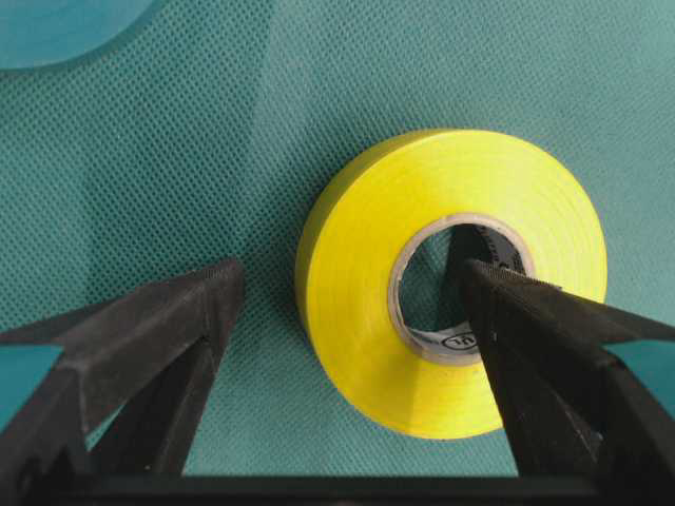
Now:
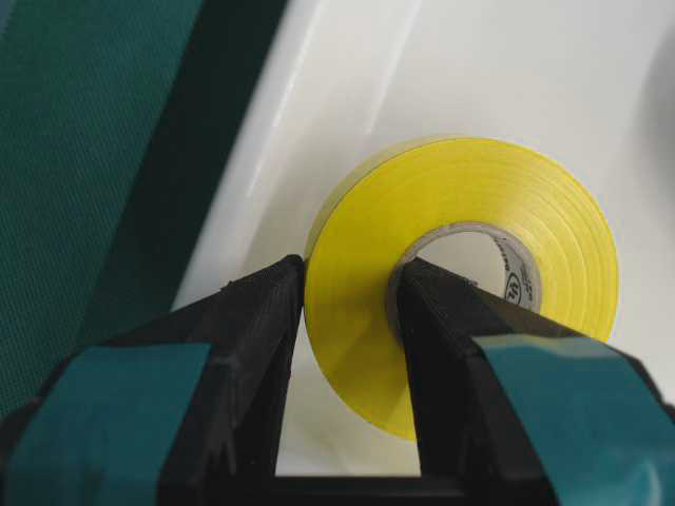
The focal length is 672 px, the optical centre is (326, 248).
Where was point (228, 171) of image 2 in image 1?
out of view
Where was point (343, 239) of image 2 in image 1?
moved
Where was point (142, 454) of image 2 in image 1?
on the gripper
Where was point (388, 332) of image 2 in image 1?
moved
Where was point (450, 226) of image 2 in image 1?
moved
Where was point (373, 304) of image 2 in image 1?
moved
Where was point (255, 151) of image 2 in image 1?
out of view
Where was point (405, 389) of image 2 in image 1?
moved
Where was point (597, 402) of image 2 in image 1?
on the gripper
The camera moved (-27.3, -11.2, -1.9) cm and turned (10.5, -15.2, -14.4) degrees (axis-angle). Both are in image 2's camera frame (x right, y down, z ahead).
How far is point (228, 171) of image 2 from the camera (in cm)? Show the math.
In image 1: out of view, so can't triangulate
Depth ~ 15.8 cm
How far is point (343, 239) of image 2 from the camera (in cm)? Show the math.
In image 1: it moved, so can't triangulate
Depth ~ 13.8 cm
